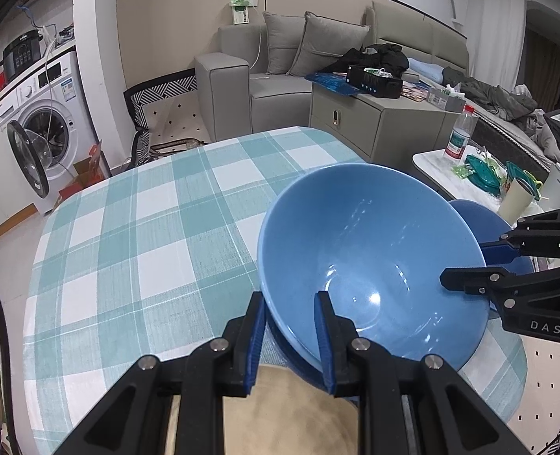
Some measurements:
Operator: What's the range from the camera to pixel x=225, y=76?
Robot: Around 87.2 centimeters.
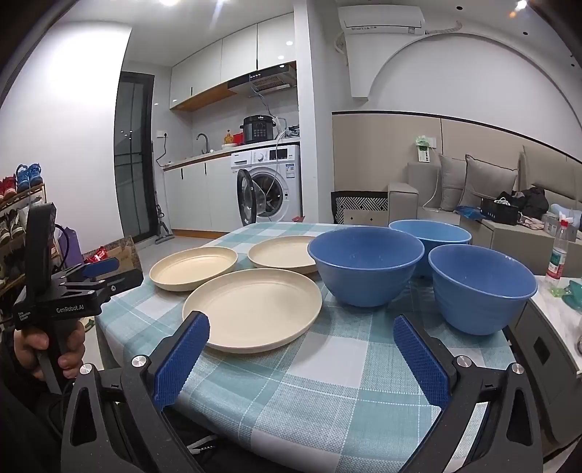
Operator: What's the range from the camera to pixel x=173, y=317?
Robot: Around 29.2 centimeters.
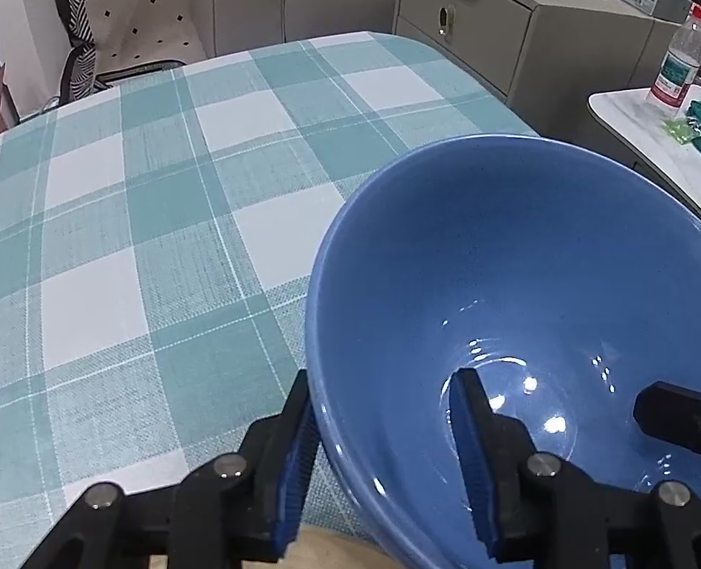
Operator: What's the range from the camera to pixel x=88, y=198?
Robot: Around 30.2 centimeters.
